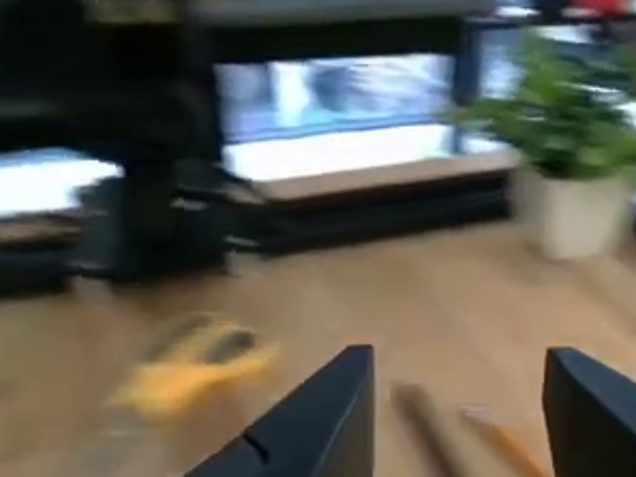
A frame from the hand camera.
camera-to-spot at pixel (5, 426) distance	38.3 cm.
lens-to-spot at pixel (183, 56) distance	29.0 cm.
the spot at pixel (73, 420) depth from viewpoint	38.3 cm.
